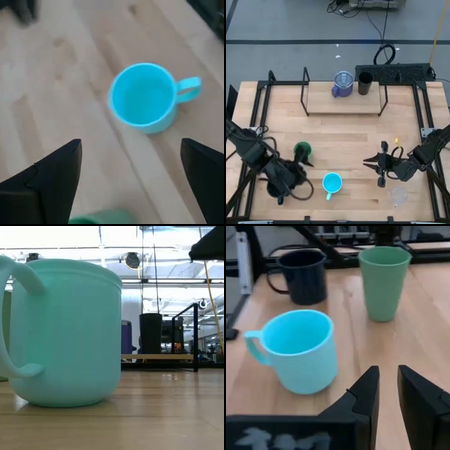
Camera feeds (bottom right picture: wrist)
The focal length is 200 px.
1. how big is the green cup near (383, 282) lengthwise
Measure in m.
0.13 m
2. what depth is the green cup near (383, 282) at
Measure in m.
0.33 m
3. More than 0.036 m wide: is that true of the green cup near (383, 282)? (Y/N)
Y
